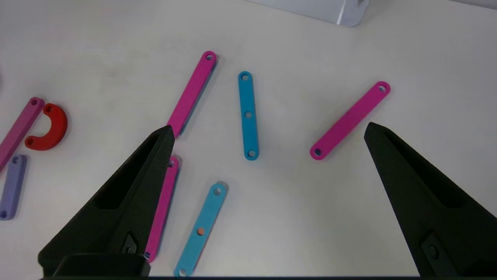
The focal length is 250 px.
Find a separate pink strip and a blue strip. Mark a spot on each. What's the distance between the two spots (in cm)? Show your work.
Separate pink strip: pixel (187, 102), depth ≈ 32.9 cm
Blue strip: pixel (245, 84), depth ≈ 33.0 cm
Offset across the image ≈ 8.0 cm
Depth offset = 33.0 - 32.9 = 0.1 cm
Straight-line distance = sqrt(offset across the image^2 + depth offset^2) = sqrt(8.0^2 + 0.1^2) = 8.0 cm
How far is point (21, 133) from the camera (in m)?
0.345
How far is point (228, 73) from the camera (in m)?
0.346
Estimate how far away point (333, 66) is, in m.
0.337
